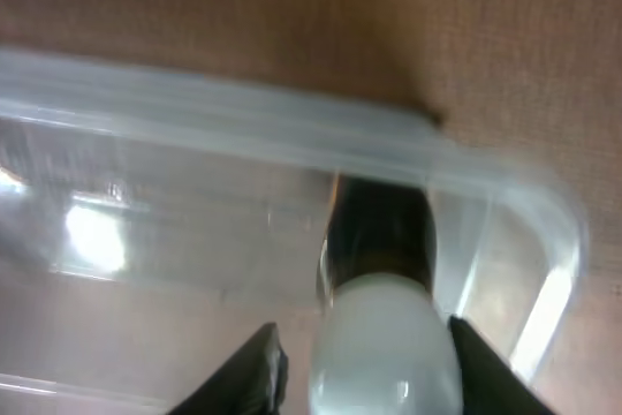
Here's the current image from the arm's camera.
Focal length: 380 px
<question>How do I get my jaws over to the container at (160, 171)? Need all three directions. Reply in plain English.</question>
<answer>9.0 cm left, 1.2 cm up and 9.7 cm forward to reach the container.</answer>
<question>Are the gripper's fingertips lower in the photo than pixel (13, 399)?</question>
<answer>No.</answer>
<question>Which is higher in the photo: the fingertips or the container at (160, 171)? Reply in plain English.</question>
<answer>The container at (160, 171) is higher in the photo.</answer>
